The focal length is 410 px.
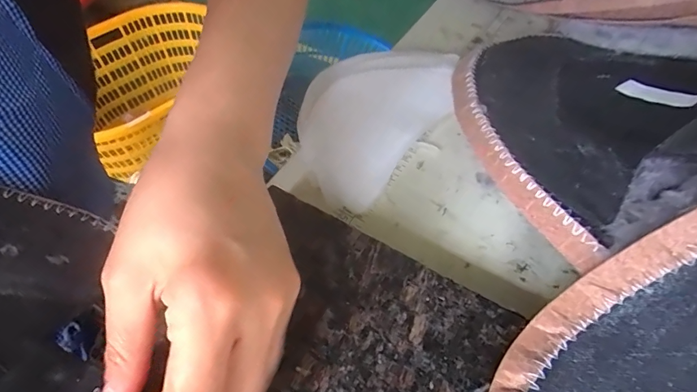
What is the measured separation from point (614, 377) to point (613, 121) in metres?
0.148

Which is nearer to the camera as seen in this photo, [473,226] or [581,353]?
[581,353]

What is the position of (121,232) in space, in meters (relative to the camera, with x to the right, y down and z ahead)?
(-0.094, 0.015, 0.164)

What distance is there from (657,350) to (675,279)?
1.16 inches

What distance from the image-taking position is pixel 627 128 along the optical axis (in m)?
0.244

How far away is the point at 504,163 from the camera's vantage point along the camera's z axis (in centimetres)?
23.8

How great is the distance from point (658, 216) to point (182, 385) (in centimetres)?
20.5

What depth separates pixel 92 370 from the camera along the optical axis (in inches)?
7.26

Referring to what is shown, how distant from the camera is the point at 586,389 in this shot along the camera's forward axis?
17.6cm

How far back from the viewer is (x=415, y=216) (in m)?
0.280

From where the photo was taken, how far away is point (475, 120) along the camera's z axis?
0.267m

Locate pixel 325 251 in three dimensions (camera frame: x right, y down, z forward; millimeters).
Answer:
(-14, 32, 237)

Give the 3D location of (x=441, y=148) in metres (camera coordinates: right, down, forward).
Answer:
(0.068, -0.035, 0.312)

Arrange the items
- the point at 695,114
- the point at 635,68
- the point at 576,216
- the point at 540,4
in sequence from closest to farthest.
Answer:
the point at 576,216
the point at 695,114
the point at 635,68
the point at 540,4

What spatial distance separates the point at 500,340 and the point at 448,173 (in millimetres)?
127

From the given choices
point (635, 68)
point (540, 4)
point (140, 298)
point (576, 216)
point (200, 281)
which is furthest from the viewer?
point (540, 4)

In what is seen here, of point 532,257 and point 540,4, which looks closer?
point 532,257

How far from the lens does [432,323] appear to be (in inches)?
8.39

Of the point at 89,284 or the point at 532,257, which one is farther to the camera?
the point at 532,257

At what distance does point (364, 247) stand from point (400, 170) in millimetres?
84

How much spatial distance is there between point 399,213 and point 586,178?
10.9 cm

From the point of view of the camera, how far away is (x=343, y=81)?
32.1cm

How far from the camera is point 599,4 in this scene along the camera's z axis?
1.072 ft
